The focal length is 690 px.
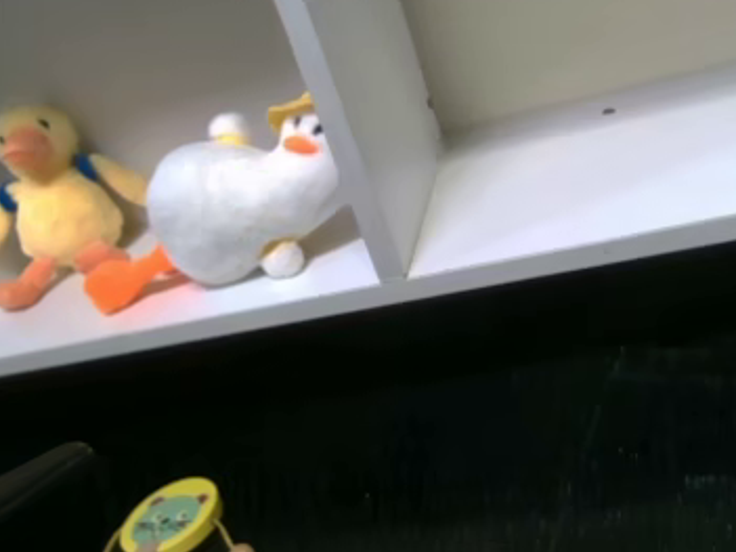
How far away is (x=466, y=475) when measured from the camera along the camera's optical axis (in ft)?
1.06

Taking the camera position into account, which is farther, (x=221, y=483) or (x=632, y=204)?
(x=221, y=483)

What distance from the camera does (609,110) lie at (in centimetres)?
42.6

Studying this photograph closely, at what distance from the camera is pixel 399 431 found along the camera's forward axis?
36.6 cm

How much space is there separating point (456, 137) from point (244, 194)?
0.613 feet

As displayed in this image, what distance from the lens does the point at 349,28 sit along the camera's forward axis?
317mm

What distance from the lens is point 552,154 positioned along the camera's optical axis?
395mm

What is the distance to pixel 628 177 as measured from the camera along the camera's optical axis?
335 mm

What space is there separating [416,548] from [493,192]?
0.19 meters

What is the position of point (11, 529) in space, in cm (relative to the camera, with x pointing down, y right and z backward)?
(2.8, -3.9, -8.0)

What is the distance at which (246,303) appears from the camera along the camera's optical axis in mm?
352

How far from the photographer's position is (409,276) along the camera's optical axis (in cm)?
32.5

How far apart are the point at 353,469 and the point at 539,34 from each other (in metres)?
0.30

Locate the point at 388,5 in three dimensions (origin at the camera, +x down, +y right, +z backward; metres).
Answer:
(-0.160, 0.013, -0.400)

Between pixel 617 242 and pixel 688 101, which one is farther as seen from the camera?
pixel 688 101

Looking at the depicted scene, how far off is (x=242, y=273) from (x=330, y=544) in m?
0.14

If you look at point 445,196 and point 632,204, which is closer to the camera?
point 632,204

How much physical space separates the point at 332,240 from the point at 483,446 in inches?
5.30

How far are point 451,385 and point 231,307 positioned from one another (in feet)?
0.42

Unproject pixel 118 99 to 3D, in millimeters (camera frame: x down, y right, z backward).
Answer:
(-121, -170, -484)

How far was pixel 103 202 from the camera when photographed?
0.48 metres

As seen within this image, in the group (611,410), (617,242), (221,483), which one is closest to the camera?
(617,242)

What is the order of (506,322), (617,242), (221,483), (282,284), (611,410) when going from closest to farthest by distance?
1. (617,242)
2. (611,410)
3. (282,284)
4. (221,483)
5. (506,322)
